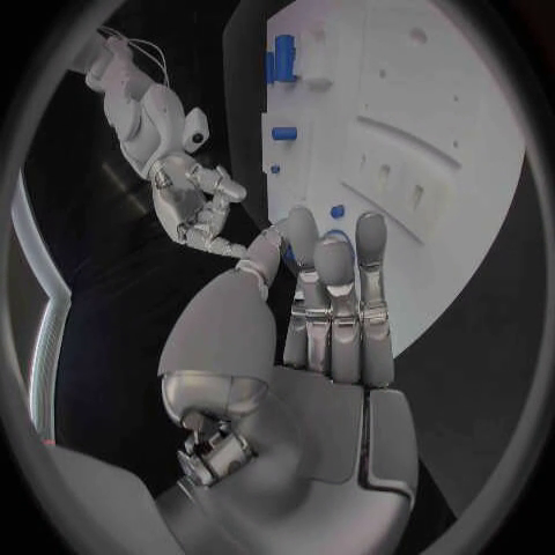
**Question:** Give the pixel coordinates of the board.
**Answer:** (392, 139)

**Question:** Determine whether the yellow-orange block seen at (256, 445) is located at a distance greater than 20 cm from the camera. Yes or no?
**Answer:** I can't see the yellow-orange block here.

